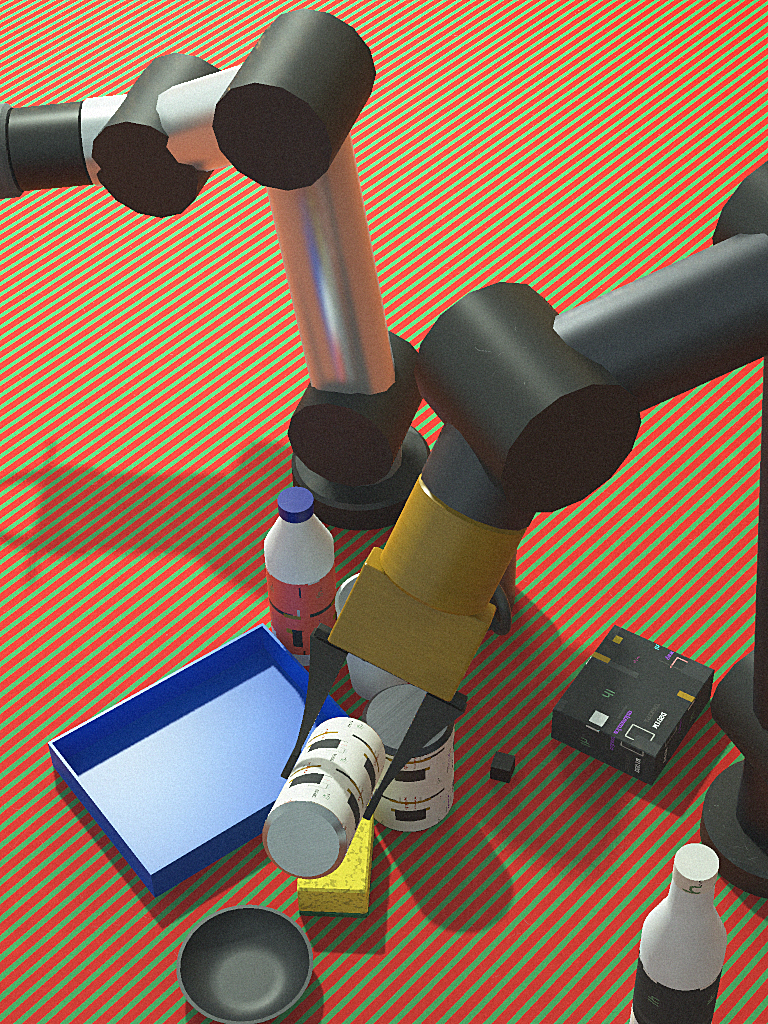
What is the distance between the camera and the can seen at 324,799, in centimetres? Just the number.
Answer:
122
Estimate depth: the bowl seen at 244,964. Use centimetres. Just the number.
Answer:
157
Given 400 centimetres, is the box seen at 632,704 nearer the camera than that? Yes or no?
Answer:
Yes.
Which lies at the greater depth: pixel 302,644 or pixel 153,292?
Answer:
pixel 153,292
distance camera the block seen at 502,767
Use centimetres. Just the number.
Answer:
168
